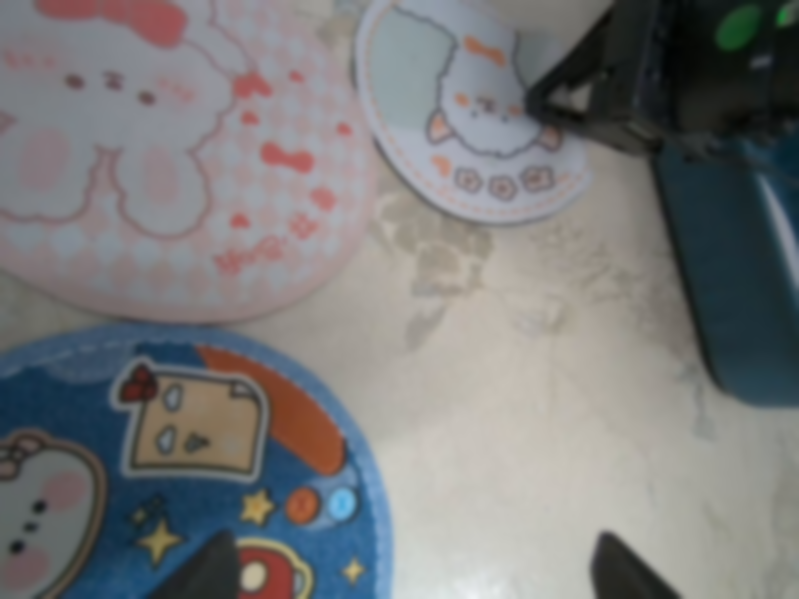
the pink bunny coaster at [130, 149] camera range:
15.8 cm.
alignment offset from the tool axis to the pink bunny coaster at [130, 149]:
12.1 cm to the left, 8.0 cm up.
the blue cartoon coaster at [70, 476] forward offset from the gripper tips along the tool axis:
3.3 cm.
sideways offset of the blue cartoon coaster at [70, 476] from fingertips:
11.9 cm to the left.
